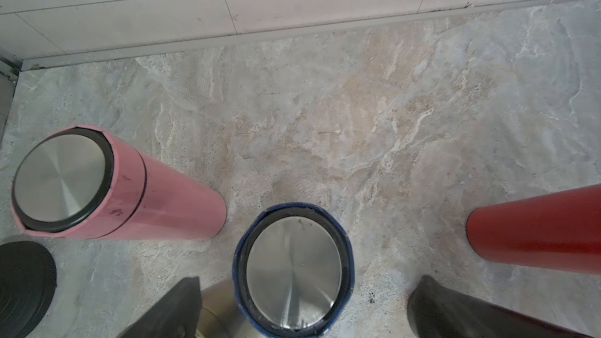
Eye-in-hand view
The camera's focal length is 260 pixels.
### What's the horizontal offset of the blue thermos lid seen at (x=293, y=268) from the tool tip in this view in inches?
left 0.3 inches

### Please report the distance between the lens and the pink thermos seen at (x=119, y=191).
[a] 43.5 inches [b] 12.0 inches [c] 6.3 inches [d] 22.8 inches
c

### What is the projected distance from the fingertips to the blue thermos lid seen at (x=293, y=268) along the approach direction?
[a] 1.2 inches [b] 0.5 inches
a

